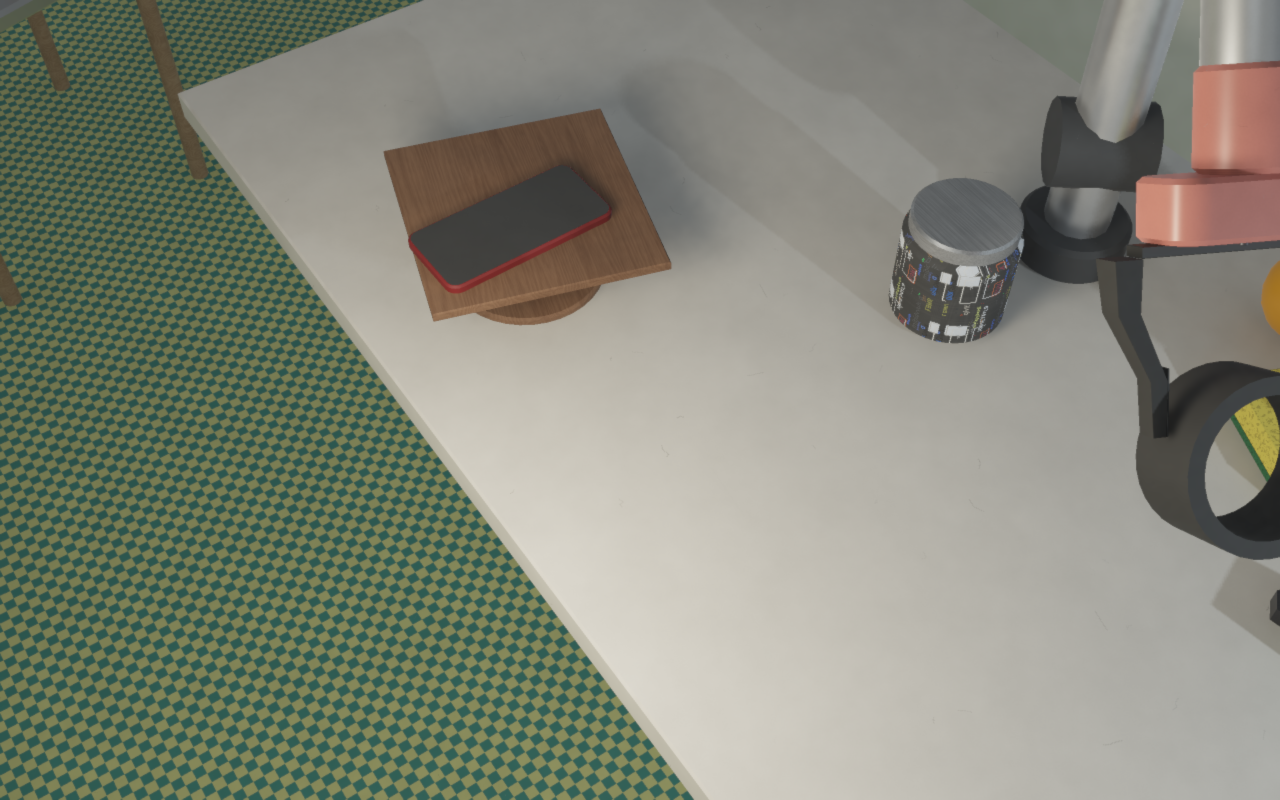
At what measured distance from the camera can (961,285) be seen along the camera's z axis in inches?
40.39

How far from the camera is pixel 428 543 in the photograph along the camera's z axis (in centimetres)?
194.6

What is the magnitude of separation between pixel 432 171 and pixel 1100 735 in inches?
24.83

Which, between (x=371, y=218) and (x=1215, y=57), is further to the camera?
(x=371, y=218)

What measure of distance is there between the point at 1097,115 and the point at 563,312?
1.374ft

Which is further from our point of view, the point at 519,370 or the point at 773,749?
the point at 519,370

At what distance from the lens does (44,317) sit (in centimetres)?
221.2

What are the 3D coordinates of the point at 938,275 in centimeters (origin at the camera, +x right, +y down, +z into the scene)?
(21.6, -9.0, 102.6)

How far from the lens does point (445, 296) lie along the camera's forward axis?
1015 mm

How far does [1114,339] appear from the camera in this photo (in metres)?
1.085

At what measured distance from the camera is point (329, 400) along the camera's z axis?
2107mm

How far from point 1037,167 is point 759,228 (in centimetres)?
25.3

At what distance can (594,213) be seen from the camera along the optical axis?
105.9 centimetres

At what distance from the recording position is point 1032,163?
121.4cm

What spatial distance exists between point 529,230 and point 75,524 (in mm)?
1192

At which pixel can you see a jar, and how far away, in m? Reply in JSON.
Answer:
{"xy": [956, 260], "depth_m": 1.013}

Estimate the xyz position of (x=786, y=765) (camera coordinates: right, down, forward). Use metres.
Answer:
(0.089, 0.223, 0.863)

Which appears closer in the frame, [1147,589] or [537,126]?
[1147,589]
